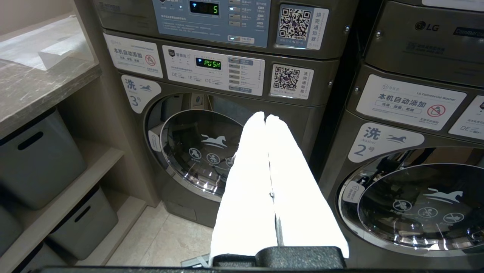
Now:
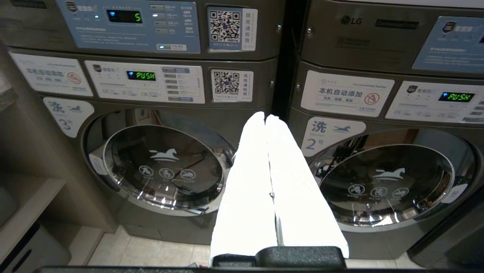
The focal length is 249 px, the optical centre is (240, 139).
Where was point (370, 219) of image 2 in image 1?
[414, 241]
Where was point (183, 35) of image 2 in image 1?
[254, 29]
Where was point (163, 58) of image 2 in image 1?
[231, 49]
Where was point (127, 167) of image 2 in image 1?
[176, 148]
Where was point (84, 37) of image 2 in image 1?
[166, 24]
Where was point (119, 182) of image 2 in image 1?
[169, 160]
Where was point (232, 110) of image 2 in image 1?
[287, 106]
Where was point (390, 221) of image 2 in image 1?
[437, 247]
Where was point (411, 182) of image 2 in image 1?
[468, 209]
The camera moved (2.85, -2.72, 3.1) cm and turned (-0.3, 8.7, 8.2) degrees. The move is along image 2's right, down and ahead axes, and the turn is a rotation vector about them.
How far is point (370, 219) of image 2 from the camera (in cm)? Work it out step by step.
Same point in image 1: (414, 241)
Lens distortion: small
Corrected for the turn = (414, 241) rotated by (0.3, -8.7, -8.2) degrees = (374, 210)
Disparity in y = 210 − 219 = -9 px, too small to triangulate
Depth ≈ 94.1 cm
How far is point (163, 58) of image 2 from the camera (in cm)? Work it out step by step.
Same point in image 1: (231, 49)
Lens distortion: small
Corrected for the turn = (231, 49) rotated by (0.3, -8.7, -8.2) degrees = (179, 51)
Disparity in x = 179 − 163 = 16 px
Pixels from centre = 179 − 240 = -61 px
Depth = (focal length × move right − pixels from centre × move ahead) / disparity = (249 × 2.85 − (-61) × 3.1) / 16 = (709.65 − (-189.1)) / 16 = 898.75 / 16 = 56.2 cm
